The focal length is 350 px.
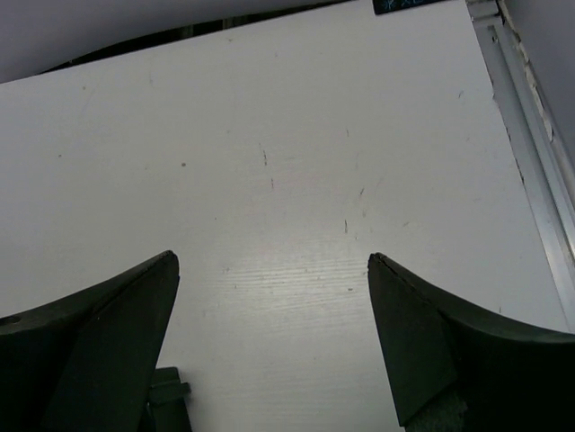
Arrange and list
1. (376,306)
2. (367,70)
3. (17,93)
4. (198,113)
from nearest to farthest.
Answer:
(376,306) → (367,70) → (198,113) → (17,93)

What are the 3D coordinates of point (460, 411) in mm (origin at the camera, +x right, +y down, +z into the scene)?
(36, 40, 73)

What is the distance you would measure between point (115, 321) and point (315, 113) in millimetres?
393

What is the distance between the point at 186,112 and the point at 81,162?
171 millimetres

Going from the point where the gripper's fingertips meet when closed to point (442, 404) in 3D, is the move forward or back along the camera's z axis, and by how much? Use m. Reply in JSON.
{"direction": "back", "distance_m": 0.070}

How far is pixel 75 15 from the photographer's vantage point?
539 millimetres

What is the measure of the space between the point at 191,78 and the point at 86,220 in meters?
0.245

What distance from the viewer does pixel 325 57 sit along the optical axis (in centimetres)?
46.7

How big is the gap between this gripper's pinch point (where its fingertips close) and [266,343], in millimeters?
245

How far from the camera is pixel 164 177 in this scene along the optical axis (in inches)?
18.18

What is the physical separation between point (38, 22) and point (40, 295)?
42.2 cm

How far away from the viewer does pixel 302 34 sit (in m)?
0.488

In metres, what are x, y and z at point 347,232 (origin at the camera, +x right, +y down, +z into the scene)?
(0.065, 0.012, 0.386)

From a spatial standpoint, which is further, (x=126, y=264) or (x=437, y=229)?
(x=126, y=264)

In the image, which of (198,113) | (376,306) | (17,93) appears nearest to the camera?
(376,306)

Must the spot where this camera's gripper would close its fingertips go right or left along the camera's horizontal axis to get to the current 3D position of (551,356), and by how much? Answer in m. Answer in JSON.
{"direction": "right", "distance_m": 0.042}

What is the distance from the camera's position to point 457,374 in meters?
0.073

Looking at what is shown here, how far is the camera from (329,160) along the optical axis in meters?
0.418

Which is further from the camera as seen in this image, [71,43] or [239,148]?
[71,43]

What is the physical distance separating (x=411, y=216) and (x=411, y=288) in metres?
0.291

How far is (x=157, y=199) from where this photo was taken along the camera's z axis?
454 mm

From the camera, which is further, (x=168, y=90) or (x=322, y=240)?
(x=168, y=90)

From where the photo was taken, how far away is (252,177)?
0.433 m

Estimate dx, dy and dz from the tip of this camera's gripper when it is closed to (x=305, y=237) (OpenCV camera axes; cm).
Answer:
(2.6, 0.1, 24.5)

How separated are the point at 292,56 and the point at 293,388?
413 millimetres

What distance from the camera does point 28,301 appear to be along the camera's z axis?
44.8 cm

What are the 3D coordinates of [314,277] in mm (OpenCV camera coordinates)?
(29, 60, 378)
